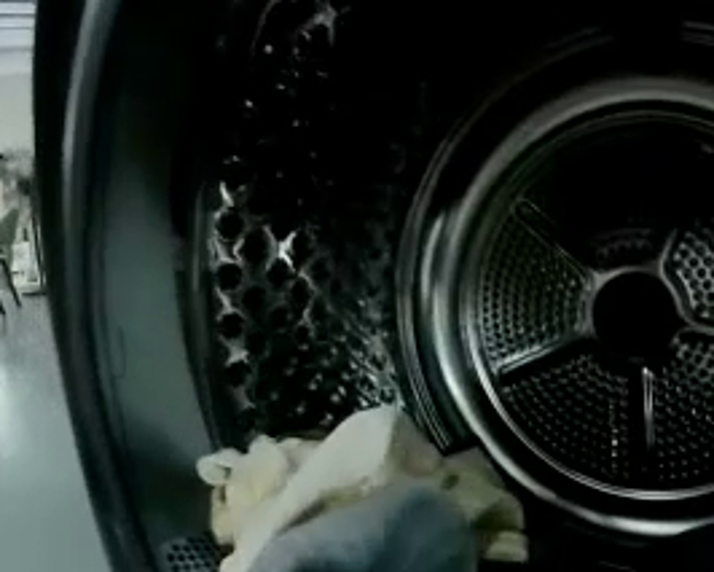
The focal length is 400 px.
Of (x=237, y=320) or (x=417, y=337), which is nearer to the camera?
(x=237, y=320)

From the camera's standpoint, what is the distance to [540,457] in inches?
18.97

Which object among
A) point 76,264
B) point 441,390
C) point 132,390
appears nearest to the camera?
point 76,264

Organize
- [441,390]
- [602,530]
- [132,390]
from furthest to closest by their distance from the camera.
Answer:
[441,390] → [602,530] → [132,390]

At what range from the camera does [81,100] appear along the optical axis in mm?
143

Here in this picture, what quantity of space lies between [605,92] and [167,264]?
0.46 m

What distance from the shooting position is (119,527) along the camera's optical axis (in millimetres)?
202

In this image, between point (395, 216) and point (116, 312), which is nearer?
point (116, 312)

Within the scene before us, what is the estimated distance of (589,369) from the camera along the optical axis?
448 millimetres

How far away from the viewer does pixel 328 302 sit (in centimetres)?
48.3

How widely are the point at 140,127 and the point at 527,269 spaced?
453mm

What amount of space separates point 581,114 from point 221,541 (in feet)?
1.75

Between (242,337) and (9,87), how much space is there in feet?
17.39

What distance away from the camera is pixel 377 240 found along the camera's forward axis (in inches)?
20.98

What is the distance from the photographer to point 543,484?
18.18 inches

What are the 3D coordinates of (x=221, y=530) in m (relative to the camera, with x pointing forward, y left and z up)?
(0.217, 0.086, -0.155)

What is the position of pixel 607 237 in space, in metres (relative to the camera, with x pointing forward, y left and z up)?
(0.436, -0.278, 0.063)

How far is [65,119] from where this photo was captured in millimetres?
161

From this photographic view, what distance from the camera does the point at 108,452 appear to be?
0.21 m

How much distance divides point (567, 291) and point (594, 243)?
0.06 meters

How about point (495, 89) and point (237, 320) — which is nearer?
point (237, 320)

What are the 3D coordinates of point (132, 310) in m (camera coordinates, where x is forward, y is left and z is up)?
(0.218, 0.131, -0.010)

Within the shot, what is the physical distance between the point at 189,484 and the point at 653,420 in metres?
0.48
